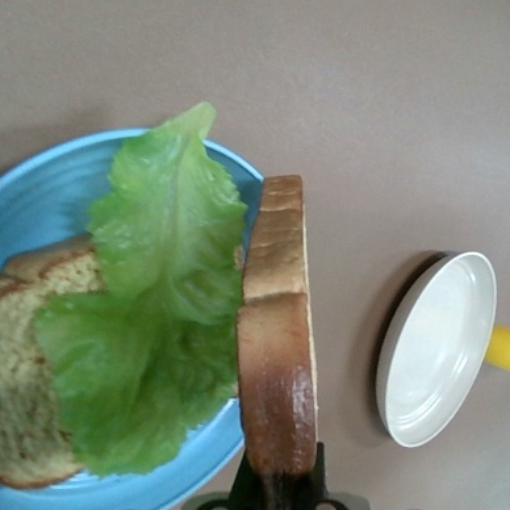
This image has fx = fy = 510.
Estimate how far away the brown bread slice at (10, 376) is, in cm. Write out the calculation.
Physical size ≈ 10.0 cm
Edge pixels: (0, 484), (22, 253)
Size in pixels = √((22 − 0)² + (484 − 253)²) = 232 px
Distance = focal length × physical size ÷ size in pixels = 510 × 10.0 ÷ 232 = 22.0 cm
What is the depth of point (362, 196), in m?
0.37
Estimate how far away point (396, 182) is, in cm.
40.1
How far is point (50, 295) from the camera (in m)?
0.21
